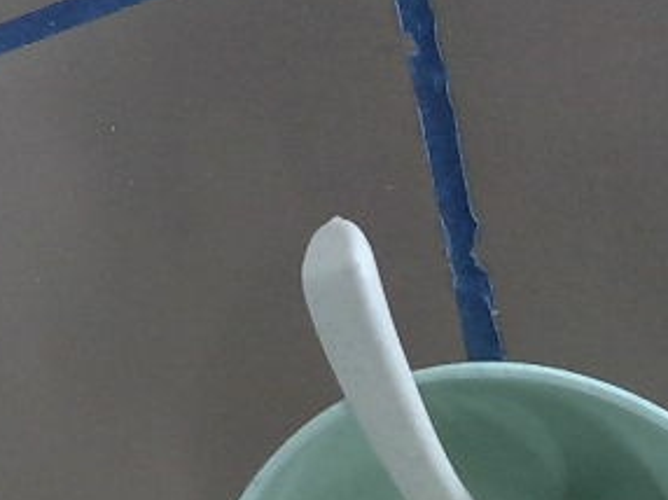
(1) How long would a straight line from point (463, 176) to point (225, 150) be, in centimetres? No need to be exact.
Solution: 7 centimetres
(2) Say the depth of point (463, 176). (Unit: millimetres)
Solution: 285 millimetres
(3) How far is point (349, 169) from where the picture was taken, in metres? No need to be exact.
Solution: 0.30 metres
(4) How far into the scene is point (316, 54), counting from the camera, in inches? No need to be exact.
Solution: 12 inches
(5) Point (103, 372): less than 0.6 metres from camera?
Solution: yes
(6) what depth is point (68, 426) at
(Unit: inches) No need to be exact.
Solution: 13 inches
